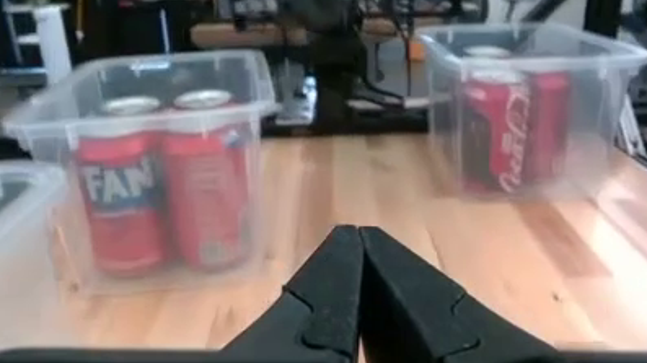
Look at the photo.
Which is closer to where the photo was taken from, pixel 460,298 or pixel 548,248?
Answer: pixel 460,298
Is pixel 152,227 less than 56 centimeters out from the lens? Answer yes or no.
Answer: Yes
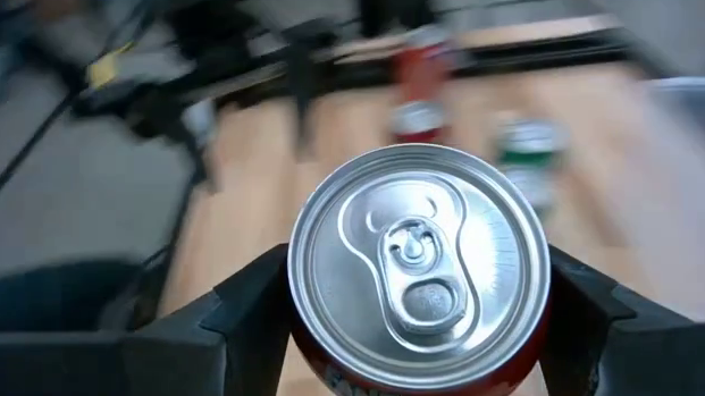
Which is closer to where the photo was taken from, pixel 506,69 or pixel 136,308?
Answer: pixel 136,308
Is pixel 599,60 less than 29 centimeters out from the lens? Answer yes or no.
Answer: No
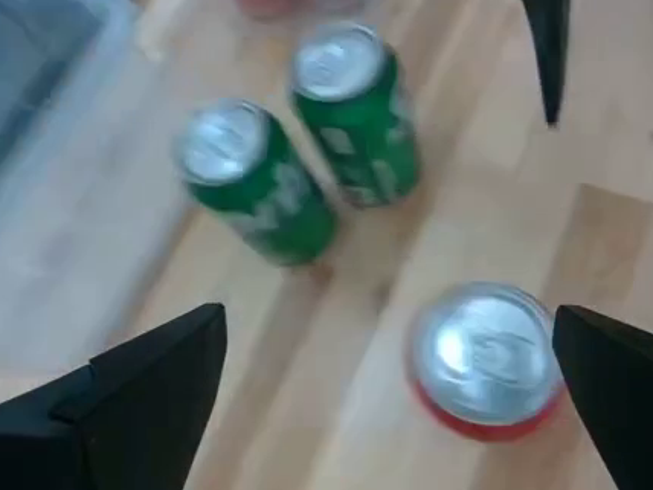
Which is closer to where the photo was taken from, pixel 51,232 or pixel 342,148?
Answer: pixel 342,148
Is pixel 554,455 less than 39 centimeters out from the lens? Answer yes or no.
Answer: Yes
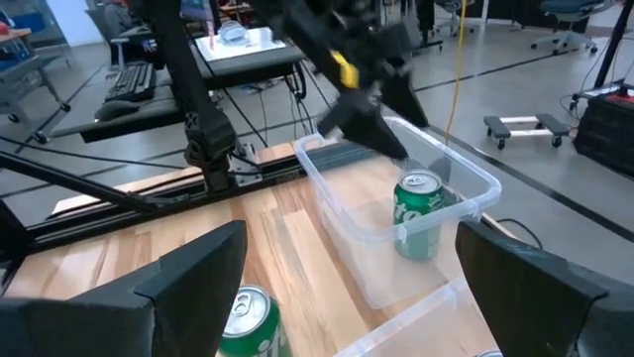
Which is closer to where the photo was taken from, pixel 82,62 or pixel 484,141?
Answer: pixel 484,141
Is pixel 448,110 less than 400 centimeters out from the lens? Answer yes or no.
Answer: Yes
